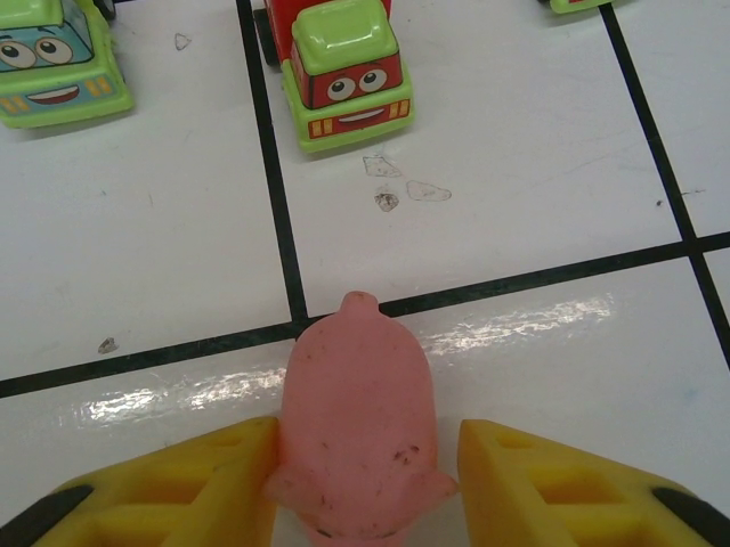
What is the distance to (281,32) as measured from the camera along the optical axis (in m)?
0.10

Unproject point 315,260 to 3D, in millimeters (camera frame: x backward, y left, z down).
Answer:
(-110, 12, -4)

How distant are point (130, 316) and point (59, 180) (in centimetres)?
4.0

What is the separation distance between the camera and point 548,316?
0.357 ft

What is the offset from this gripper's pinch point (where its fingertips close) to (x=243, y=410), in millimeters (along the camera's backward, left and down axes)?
(-9, 29, -3)

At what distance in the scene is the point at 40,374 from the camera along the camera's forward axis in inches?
4.08

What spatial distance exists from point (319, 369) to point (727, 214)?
0.11 m

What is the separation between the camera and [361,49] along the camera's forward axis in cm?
9.1

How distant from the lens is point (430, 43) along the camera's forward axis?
0.12 metres

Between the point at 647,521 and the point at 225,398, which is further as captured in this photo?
the point at 225,398

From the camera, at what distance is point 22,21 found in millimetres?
91

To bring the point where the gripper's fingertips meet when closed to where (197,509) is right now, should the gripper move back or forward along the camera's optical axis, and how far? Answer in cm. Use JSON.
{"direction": "back", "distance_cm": 3.5}

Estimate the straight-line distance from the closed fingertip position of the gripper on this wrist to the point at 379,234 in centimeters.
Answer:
4.8

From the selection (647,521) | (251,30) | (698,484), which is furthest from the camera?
(251,30)

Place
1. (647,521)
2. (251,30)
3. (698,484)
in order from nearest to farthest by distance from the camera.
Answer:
(647,521) < (698,484) < (251,30)

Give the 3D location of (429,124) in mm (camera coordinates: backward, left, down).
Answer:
(-118, -18, -40)

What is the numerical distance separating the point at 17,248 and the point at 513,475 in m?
0.12

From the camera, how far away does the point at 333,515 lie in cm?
7.7

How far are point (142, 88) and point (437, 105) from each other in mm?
78

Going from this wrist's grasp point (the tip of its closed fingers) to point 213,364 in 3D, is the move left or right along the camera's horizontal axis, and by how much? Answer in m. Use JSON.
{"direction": "left", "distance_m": 0.036}

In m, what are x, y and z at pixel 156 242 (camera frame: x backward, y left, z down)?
(-0.110, 0.051, -0.008)

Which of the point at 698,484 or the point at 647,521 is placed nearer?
the point at 647,521

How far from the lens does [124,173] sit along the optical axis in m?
0.11

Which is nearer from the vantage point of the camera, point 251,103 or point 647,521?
point 647,521

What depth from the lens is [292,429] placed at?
0.271 ft

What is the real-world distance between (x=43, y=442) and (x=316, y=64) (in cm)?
10.2

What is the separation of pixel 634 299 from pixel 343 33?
9.1 cm
